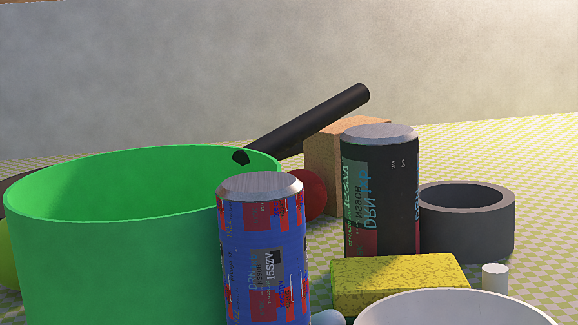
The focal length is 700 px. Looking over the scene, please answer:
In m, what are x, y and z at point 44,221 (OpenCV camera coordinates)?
(-0.151, 0.037, 0.433)

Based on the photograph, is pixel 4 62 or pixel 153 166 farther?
pixel 4 62

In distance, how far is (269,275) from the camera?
0.408m

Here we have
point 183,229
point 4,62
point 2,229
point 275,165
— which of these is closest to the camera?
point 183,229

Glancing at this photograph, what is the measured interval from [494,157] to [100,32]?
609 mm

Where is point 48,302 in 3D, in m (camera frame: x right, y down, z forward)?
(-0.156, 0.091, 0.454)

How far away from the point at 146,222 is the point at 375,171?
0.702ft

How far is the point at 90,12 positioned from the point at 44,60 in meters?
0.103

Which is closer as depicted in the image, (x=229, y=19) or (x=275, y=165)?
(x=275, y=165)

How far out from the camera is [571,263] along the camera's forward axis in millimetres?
601

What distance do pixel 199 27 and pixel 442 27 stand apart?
0.390m

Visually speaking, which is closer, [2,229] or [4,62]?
[2,229]

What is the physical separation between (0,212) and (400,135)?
1.501 feet

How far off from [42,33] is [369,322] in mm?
788

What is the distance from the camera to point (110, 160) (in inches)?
23.65

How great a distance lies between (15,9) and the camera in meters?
1.044

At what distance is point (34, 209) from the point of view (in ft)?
1.785

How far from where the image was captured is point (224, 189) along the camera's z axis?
40.9cm

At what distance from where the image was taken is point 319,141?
2.434 ft

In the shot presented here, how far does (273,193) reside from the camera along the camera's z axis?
0.399m

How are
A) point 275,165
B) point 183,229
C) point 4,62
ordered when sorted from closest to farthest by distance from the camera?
point 183,229 → point 275,165 → point 4,62

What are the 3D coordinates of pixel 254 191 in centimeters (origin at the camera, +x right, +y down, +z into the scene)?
(-2.0, 1.7, 40.0)

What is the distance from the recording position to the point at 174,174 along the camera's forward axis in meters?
0.617
